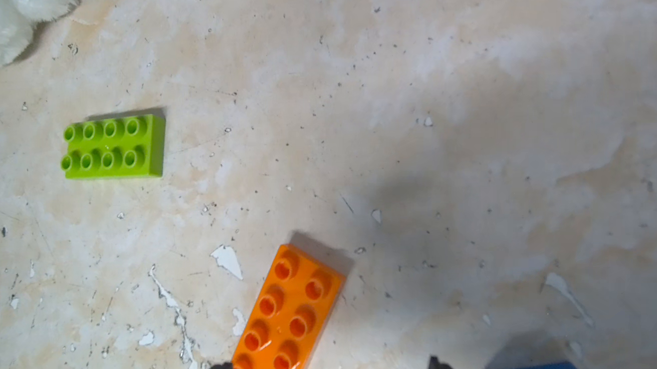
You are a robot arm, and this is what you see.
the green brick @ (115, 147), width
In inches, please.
1.2 inches
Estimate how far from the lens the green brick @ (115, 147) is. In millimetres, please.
185 millimetres
